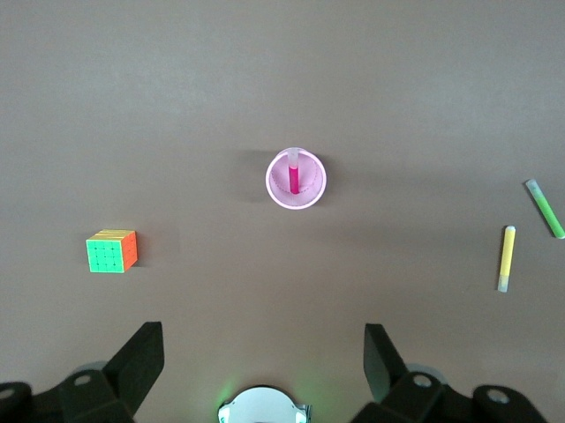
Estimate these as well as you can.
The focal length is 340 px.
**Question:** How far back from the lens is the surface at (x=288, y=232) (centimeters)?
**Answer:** 63.0

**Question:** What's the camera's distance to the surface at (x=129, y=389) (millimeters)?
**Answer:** 121

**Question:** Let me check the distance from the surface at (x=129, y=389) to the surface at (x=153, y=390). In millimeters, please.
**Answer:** 711

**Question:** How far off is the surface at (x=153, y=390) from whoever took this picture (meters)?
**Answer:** 0.720

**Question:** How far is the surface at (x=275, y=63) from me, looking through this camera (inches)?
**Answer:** 21.8

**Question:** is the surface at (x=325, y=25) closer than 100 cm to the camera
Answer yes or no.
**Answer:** yes

